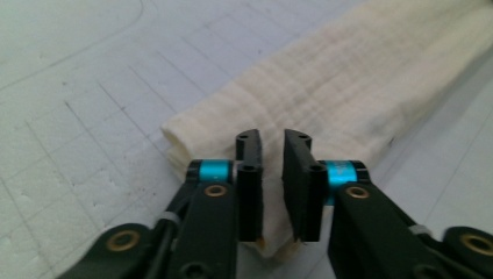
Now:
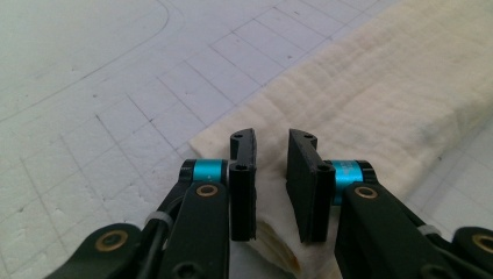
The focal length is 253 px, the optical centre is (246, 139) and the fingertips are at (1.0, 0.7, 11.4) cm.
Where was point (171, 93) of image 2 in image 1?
[144, 83]
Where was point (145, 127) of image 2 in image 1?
[117, 115]
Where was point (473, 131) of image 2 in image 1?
[420, 122]
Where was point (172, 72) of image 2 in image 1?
[145, 62]
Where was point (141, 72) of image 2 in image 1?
[113, 62]
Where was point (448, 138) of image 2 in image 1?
[395, 129]
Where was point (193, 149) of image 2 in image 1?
[167, 137]
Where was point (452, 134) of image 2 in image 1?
[399, 124]
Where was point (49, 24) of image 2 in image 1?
[14, 10]
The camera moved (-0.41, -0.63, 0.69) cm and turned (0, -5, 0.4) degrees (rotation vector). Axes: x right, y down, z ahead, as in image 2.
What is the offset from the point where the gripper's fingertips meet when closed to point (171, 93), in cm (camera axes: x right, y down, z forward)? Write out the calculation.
In image 1: (144, 83)
Lens distortion: small
Corrected for the turn = (144, 83) rotated by (0, 5, -0.4) degrees = (168, 85)
Shift in y = 85 − 93 = -8 px, too small to triangulate
Depth ≈ 14.2 cm
Right of the camera = (x − centre x) × depth ÷ focal length = (171 − 246) × 14.2 ÷ 253 = -4.2 cm
Down from the camera = (y − centre y) × depth ÷ focal length = (93 − 139) × 14.2 ÷ 253 = -2.6 cm
Offset = (right, down, depth) − fingertips = (-4.2, -2.6, 14.2) − (1.0, 0.7, 11.4) = (-5.2, -3.3, 2.8) cm
Between the fingers? no
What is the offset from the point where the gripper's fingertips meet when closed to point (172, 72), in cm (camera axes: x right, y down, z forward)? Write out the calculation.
In image 1: (145, 62)
Lens distortion: small
Corrected for the turn = (145, 62) rotated by (0, 5, -0.4) degrees = (169, 65)
Shift in y = 65 − 72 = -7 px, too small to triangulate
Depth ≈ 15.0 cm
Right of the camera = (x − centre x) × depth ÷ focal length = (172 − 246) × 15.0 ÷ 253 = -4.4 cm
Down from the camera = (y − centre y) × depth ÷ focal length = (72 − 139) × 15.0 ÷ 253 = -4.0 cm
Offset = (right, down, depth) − fingertips = (-4.4, -4.0, 15.0) − (1.0, 0.7, 11.4) = (-5.4, -4.7, 3.6) cm
Between the fingers? no
